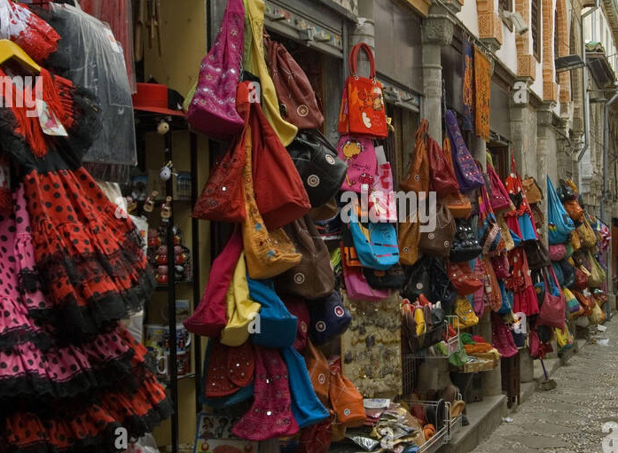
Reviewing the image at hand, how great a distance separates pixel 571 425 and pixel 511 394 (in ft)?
3.90

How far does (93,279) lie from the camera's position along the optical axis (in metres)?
2.85

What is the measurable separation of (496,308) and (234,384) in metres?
5.82

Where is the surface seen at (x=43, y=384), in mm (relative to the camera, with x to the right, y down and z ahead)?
(-725, 435, 2669)

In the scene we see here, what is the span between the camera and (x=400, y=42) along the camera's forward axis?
836 centimetres

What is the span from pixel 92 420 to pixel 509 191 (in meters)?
9.25

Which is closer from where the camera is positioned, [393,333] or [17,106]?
[17,106]

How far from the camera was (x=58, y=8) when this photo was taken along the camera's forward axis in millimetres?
3351

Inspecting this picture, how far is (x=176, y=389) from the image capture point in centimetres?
499

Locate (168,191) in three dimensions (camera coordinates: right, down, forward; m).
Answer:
(-0.72, -0.18, 4.99)

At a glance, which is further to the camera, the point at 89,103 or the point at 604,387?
the point at 604,387

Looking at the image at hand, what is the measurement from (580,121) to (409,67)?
39.8ft

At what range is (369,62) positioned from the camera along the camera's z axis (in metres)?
7.00

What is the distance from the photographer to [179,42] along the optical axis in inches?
197

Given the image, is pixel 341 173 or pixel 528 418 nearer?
pixel 341 173

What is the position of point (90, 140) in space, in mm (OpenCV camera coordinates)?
(-702, -277, 3154)

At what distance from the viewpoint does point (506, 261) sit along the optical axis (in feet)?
35.0

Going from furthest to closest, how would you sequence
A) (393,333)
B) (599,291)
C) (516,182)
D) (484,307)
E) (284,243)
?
(599,291) > (516,182) > (484,307) > (393,333) > (284,243)

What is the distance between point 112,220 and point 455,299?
226 inches

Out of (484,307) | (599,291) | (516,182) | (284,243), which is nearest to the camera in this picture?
(284,243)

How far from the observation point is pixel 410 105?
336 inches

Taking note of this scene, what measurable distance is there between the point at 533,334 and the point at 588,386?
136 centimetres

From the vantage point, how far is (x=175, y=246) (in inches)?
197
